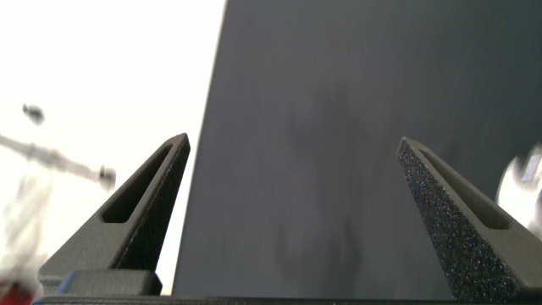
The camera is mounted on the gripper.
For the log: distance between pixel 55,240 and pixel 68,246, in millimetres? Roughly is fine.
=> Approximately 1719 mm.
For the log: distance between pixel 298,266 and pixel 246,13, in millimetres? Roughly is fine.
=> Approximately 512 mm.
For the log: distance between pixel 97,277 and pixel 354,285, in millimetres? Roughly is fine.
=> Approximately 425 mm.
Which of pixel 340,163 and pixel 68,246 is at the greater distance from the camera?
=> Pixel 340,163.
